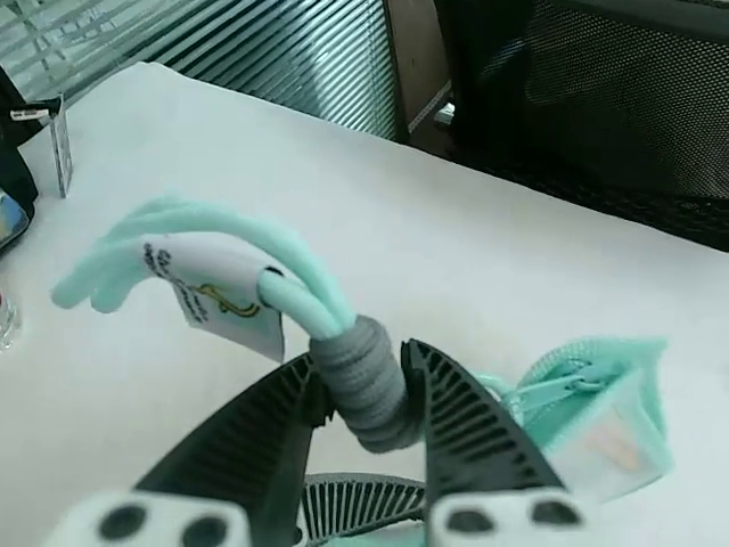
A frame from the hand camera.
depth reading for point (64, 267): 49.2 cm
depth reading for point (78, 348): 43.7 cm
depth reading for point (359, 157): 56.5 cm
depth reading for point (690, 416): 38.2 cm
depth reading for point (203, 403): 40.2 cm
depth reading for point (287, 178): 55.3 cm
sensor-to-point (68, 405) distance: 40.6 cm
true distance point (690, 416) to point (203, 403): 36.9 cm
